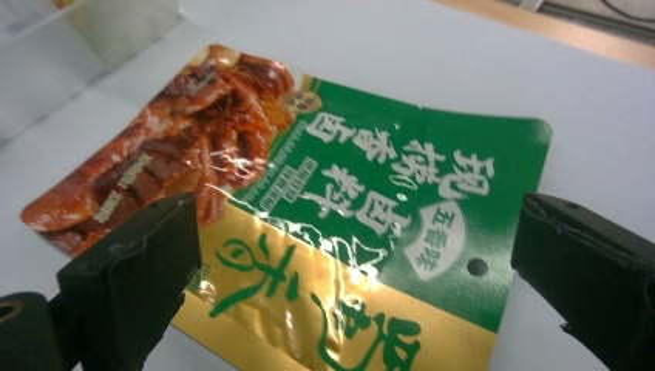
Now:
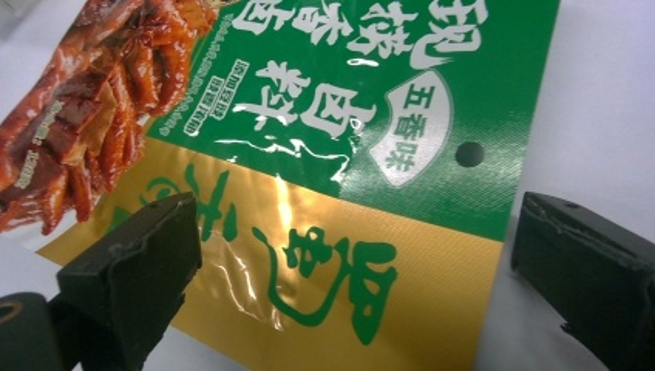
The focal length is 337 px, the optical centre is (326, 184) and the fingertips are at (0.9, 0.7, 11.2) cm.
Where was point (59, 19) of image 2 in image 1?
[145, 81]
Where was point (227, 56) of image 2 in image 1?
[300, 153]
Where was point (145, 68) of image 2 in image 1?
[230, 146]
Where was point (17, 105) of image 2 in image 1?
[103, 148]
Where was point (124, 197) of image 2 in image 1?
[203, 250]
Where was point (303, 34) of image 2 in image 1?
[360, 150]
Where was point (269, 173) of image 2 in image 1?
[327, 253]
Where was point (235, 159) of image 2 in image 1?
[301, 237]
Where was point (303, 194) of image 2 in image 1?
[352, 273]
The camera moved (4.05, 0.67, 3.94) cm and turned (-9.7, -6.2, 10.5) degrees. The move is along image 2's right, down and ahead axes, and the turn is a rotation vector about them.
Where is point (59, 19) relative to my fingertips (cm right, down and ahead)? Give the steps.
Same point in image 1: (145, 81)
Lens distortion: small
Without the rotation = (145, 81) rotated by (9.7, 6.2, -10.5) degrees = (160, 55)
Disparity in x = 160 − 59 = 101 px
Pixels from centre = 160 − 326 = -166 px
Depth = (focal length × move right − pixels from centre × move ahead) / disparity = (337 × 4.05 − (-166) × 3.94) / 101 = (1364.85 − (-654.04)) / 101 = 2018.89 / 101 = 20.0 cm
Right of the camera ≈ -16.0 cm
Down from the camera ≈ -9.9 cm
From the fingertips = (right, down, depth) − fingertips = (-16.0, -9.9, 20.0) − (0.9, 0.7, 11.2) = (-16.9, -10.6, 8.8) cm
Between the fingers? no
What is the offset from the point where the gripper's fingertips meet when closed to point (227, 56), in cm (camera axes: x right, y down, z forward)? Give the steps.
Same point in image 1: (300, 153)
Lens distortion: small
Without the rotation = (300, 153) rotated by (9.7, 6.2, -10.5) degrees = (326, 97)
Disparity in x = 326 − 227 = 99 px
Pixels from centre = 326 − 326 = 0 px
Depth = (focal length × move right − pixels from centre × move ahead) / disparity = (337 × 4.05 − 0 × 3.94) / 99 = (1364.85 − 0) / 99 = 1364.85 / 99 = 13.8 cm
Right of the camera = (x − centre x) × depth / focal length = (227 − 326) × 13.8 / 337 = -4.1 cm
Down from the camera = (y − centre y) × depth / focal length = (56 − 184) × 13.8 / 337 = -5.2 cm
From the fingertips = (right, down, depth) − fingertips = (-4.1, -5.2, 13.8) − (0.9, 0.7, 11.2) = (-5.0, -5.9, 2.6) cm
Between the fingers? no
